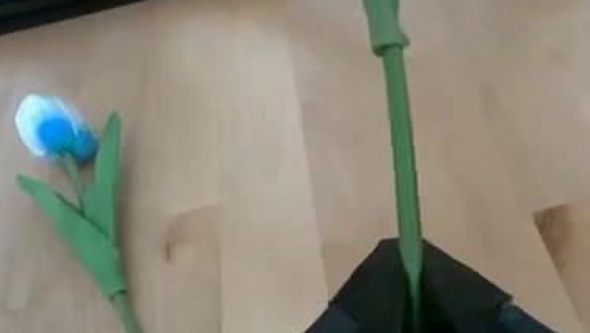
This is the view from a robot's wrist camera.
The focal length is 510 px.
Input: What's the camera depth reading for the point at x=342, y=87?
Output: Close to 292 millimetres.
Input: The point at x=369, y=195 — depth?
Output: The depth is 240 millimetres.
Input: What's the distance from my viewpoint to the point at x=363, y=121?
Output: Depth: 271 millimetres.
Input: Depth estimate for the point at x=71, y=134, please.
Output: 286 millimetres from the camera.
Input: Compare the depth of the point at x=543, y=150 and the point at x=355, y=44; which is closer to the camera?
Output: Looks like the point at x=543, y=150.
